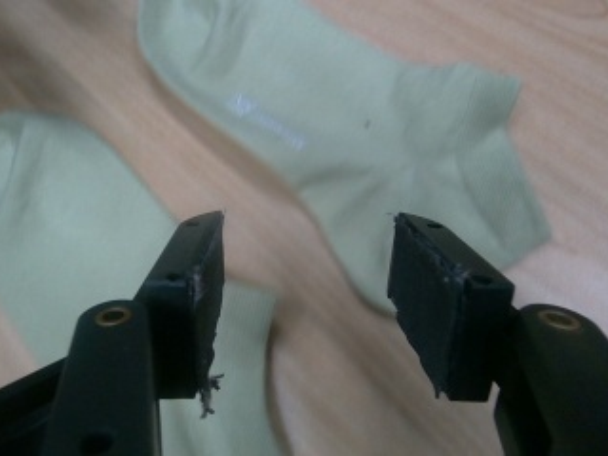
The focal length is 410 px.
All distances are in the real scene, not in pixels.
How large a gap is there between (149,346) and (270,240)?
10.5cm

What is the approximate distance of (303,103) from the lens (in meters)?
0.18

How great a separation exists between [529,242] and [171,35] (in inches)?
7.06

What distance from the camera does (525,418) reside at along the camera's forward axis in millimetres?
63

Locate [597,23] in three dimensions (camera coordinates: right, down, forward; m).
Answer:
(0.121, -0.085, 0.182)

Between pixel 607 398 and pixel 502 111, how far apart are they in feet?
0.47

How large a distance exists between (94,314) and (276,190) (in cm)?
11.0

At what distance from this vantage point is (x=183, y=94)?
184mm

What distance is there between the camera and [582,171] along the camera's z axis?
0.17 meters

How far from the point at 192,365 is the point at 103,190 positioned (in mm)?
127

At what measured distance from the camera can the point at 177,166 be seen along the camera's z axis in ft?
0.57

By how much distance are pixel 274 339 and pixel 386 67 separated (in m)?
0.12

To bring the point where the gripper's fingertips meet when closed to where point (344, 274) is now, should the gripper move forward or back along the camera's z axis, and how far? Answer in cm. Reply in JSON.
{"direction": "forward", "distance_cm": 4.6}

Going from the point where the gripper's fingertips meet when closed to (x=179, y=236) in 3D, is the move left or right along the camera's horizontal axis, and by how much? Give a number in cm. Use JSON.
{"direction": "left", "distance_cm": 2.6}

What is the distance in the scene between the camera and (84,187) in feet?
0.57

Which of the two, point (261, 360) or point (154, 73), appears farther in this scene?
point (154, 73)

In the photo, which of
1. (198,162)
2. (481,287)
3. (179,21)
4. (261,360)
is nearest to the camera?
(481,287)

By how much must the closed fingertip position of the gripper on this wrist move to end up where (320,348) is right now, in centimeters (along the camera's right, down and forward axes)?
(0.7, 3.8, 3.9)

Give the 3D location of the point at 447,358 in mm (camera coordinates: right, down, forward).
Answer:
(25, 23, 76)

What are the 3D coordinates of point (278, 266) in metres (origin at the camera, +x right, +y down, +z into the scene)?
(-0.010, 0.015, 0.160)

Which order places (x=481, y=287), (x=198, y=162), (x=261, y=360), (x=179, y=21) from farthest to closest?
(x=179, y=21) > (x=198, y=162) > (x=261, y=360) > (x=481, y=287)

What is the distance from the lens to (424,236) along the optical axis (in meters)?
0.09

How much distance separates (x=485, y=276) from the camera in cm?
7.4

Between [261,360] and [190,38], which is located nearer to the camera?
[261,360]

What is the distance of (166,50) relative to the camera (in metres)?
0.19

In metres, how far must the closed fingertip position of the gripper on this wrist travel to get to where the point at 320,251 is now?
0.05
